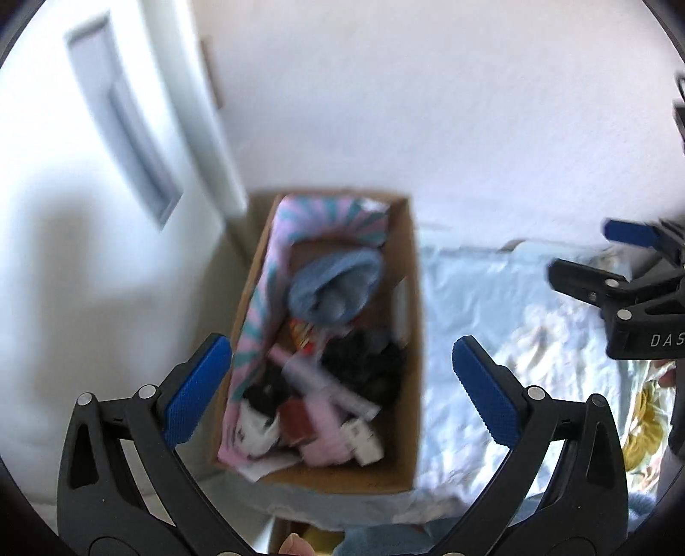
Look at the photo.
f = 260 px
What's the distance from my viewpoint to the surface at (x=230, y=436)? A rough figure will do.
198 mm

Verify: the surface at (x=279, y=145) has smaller depth from the camera than the white wall near (x=428, y=107).
No

Compare the depth of the pale blue floral cloth near (x=492, y=321) and the surface at (x=195, y=407); which is closer to the camera?
The surface at (x=195, y=407)

depth of the surface at (x=382, y=353)
A rough figure will do.
239 mm

Please estimate how far the white wall near (x=428, y=107) lies from the pale blue floral cloth near (x=492, y=321). A rough figure will do.
277 mm

